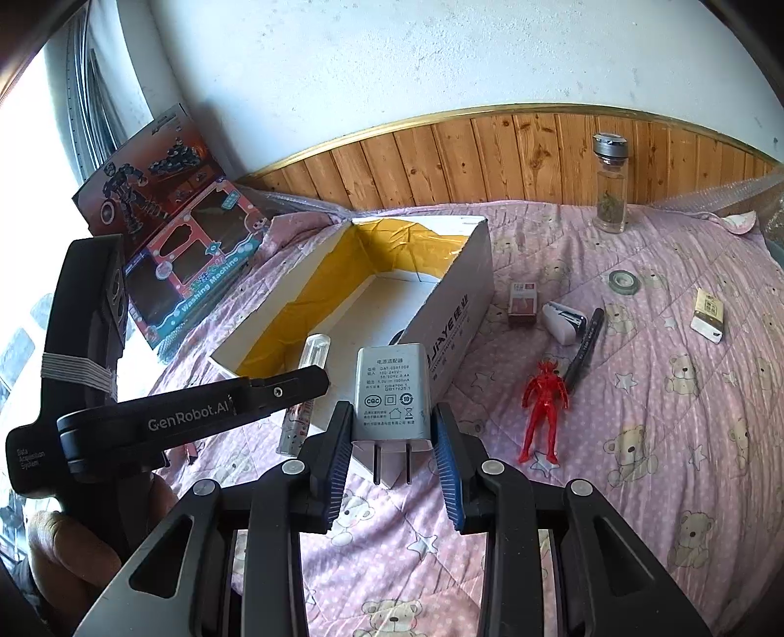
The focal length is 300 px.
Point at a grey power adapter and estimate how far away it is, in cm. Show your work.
Location: (393, 381)
Endpoints: (355, 415), (429, 412)
Apparent span = √((429 - 355)² + (415 - 412)²) = 74 px
Actual span ≈ 2.9 cm
Distance = focal length · actual span / apparent span = 300 · 2.9 / 74 = 11.8 cm
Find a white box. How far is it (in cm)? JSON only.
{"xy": [417, 277], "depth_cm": 48.3}
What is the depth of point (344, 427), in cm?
10.3
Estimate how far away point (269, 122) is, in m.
0.64
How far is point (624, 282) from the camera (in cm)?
34.2
